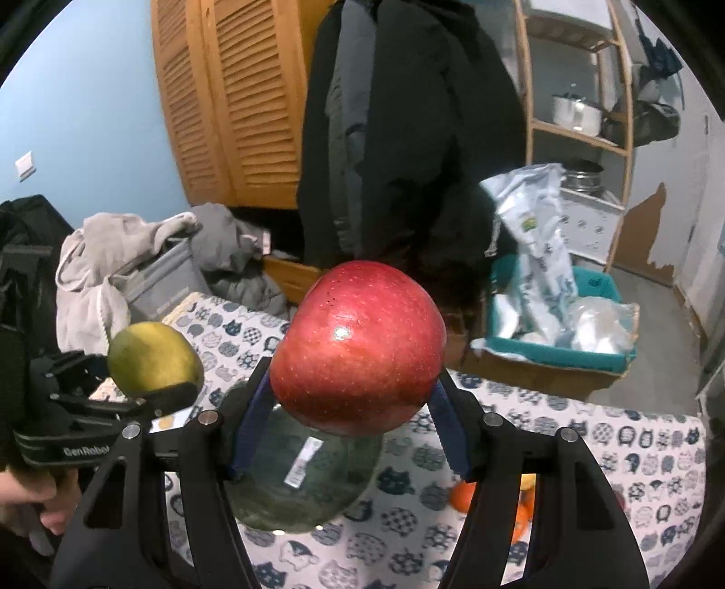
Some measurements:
How broad is the dark red apple in centimetres? Format: JSON Answer: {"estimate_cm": 5.3}
